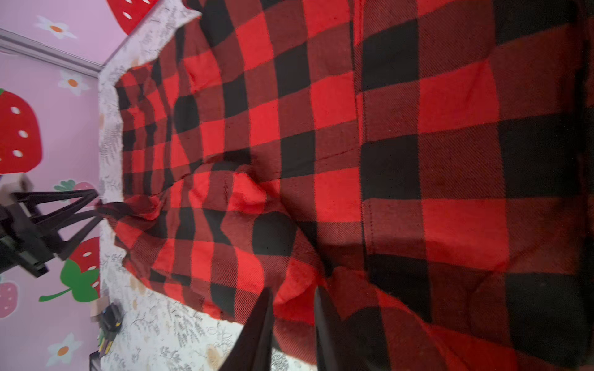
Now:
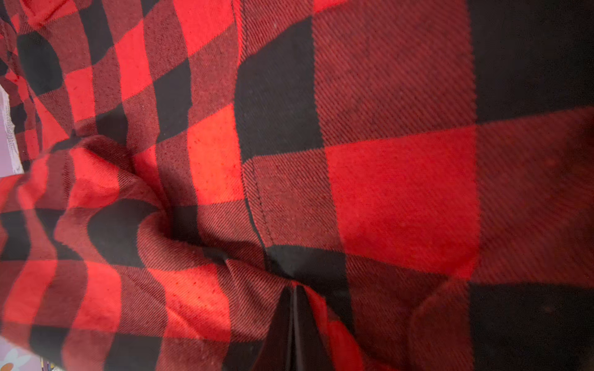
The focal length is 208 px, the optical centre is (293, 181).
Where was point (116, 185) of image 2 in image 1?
[263, 201]
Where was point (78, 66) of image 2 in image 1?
[214, 118]
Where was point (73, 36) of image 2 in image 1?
[218, 95]
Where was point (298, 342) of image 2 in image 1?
on the gripper
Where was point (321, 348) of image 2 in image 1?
on the gripper
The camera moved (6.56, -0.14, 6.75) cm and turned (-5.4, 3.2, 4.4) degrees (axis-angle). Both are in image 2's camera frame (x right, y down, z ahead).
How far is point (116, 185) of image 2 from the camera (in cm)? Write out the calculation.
Same point in image 1: (263, 201)
Lens distortion: small
Corrected for the turn = (263, 201) rotated by (5.4, -3.2, -4.4) degrees = (252, 184)
Shift in x = 252 - 116 = 136 px
Pixels from centre = 252 - 293 = -41 px
Depth = (focal length * move right - pixels from centre * move ahead) / shift = (208 * 6.56 - (-41) * 6.75) / 136 = (1364.48 - (-276.75)) / 136 = 1641.23 / 136 = 12.1 cm
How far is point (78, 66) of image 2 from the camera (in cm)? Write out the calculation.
Same point in image 1: (214, 118)
Lens distortion: small, but non-square pixels can throw off triangulation
Depth by eye ≈ 17.0 cm
